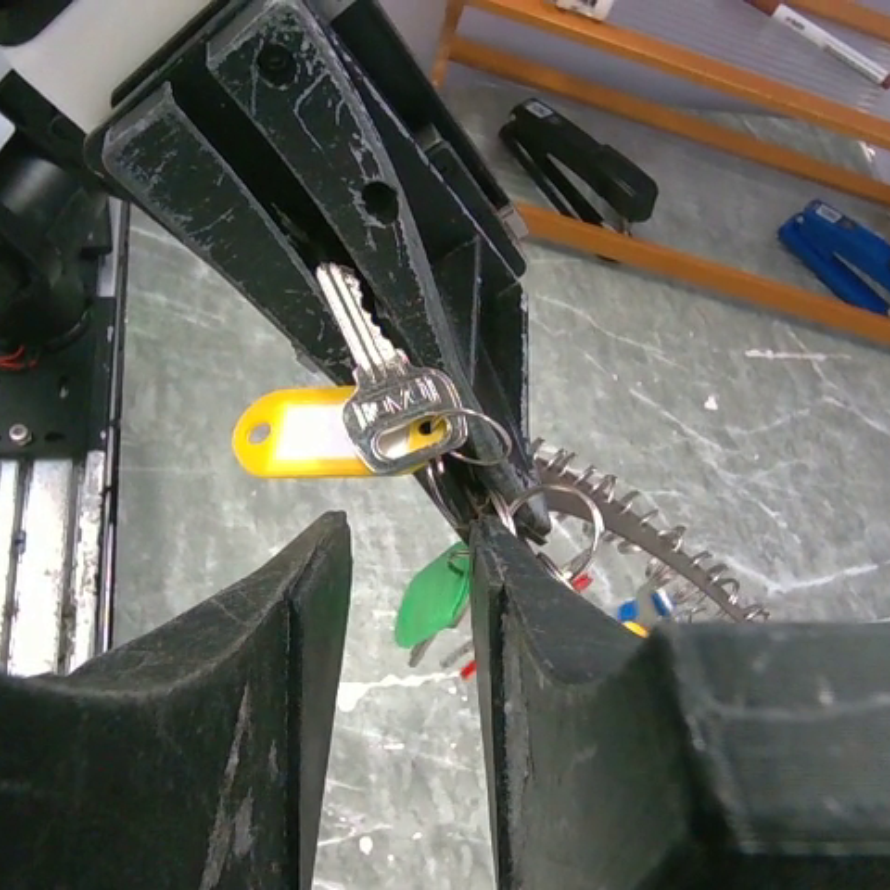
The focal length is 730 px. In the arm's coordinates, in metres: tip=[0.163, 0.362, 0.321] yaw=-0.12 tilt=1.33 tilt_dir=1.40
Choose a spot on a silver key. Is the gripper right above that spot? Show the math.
Silver key: at (397, 394)
Spot straight below the gripper: (317, 690)
Offset right in the picture: about -0.007 m, ignoring height (the point only appears right of the landing spot because of the viewpoint)
Offset up in the picture: about 0.025 m
Picture right, in the arm's axes = (cos(yaw), sin(yaw)) = (cos(-0.12), sin(-0.12)) = (0.993, -0.120)
Picture up, in the arm's axes = (-sin(yaw), cos(yaw)) = (0.120, 0.993)
Move = offset right * picture right + offset up * picture up = -0.007 * (0.993, -0.120) + 0.025 * (0.120, 0.993) = (-0.004, 0.026) m
New position = tip + move = (0.163, 0.362) + (-0.004, 0.026) = (0.159, 0.388) m
Length of the move = sqrt((-0.004)^2 + 0.026^2) = 0.026 m
Lined up (within 0.02 m)? 0.026 >= 0.02, so no
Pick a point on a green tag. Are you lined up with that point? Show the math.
Green tag: at (438, 592)
Spot straight below the gripper: (317, 690)
Offset right in the picture: about 0.010 m
Offset up in the picture: about -0.007 m, ignoring height (the point only appears above the landing spot because of the viewpoint)
Picture right, in the arm's axes = (cos(yaw), sin(yaw)) = (cos(-0.12), sin(-0.12)) = (0.993, -0.120)
Picture up, in the arm's axes = (-sin(yaw), cos(yaw)) = (0.120, 0.993)
Move = offset right * picture right + offset up * picture up = 0.010 * (0.993, -0.120) + (-0.007) * (0.120, 0.993) = (0.009, -0.008) m
New position = tip + move = (0.163, 0.362) + (0.009, -0.008) = (0.172, 0.354) m
Length of the move = sqrt(0.009^2 + (-0.008)^2) = 0.012 m
Lined up (within 0.02 m)? 0.012 < 0.02, so yes
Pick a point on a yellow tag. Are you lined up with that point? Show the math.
Yellow tag: at (290, 436)
Spot straight below the gripper: (317, 690)
Offset right in the picture: about -0.029 m
Offset up in the picture: about 0.020 m
Picture right, in the arm's axes = (cos(yaw), sin(yaw)) = (cos(-0.12), sin(-0.12)) = (0.993, -0.120)
Picture up, in the arm's axes = (-sin(yaw), cos(yaw)) = (0.120, 0.993)
Move = offset right * picture right + offset up * picture up = -0.029 * (0.993, -0.120) + 0.020 * (0.120, 0.993) = (-0.026, 0.023) m
New position = tip + move = (0.163, 0.362) + (-0.026, 0.023) = (0.137, 0.385) m
Length of the move = sqrt((-0.026)^2 + 0.023^2) = 0.035 m
Lined up (within 0.02 m)? 0.035 >= 0.02, so no
